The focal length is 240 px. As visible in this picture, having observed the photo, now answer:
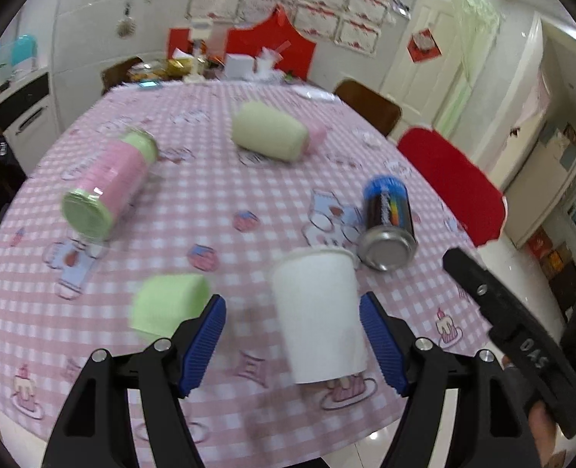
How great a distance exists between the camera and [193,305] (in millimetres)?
130

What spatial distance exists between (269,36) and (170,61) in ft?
1.48

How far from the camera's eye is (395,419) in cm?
14.3

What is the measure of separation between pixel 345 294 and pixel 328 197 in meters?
0.20

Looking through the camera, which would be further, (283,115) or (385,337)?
(283,115)

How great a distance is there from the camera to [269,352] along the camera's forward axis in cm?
17.2

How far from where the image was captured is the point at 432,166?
2.046ft

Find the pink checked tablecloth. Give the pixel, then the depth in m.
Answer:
[212, 194], 0.277 m

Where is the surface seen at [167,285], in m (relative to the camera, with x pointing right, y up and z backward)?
(-0.076, -0.033, -0.133)

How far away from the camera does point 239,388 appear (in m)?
0.15

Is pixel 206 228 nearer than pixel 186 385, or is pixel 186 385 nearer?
pixel 186 385

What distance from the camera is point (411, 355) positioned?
0.222ft

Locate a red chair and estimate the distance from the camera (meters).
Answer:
(454,179), 0.563 meters

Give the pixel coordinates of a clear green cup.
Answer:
[167, 306]

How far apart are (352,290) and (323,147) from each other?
35.0cm

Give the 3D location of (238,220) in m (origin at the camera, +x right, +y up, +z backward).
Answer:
(-0.055, 0.016, -0.260)

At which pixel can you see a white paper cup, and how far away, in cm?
[320,313], 14.6 cm

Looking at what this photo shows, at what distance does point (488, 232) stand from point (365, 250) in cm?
51.6

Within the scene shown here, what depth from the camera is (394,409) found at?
0.493 feet

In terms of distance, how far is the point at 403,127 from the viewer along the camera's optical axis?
2.00 m

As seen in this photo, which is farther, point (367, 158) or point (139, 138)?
point (367, 158)
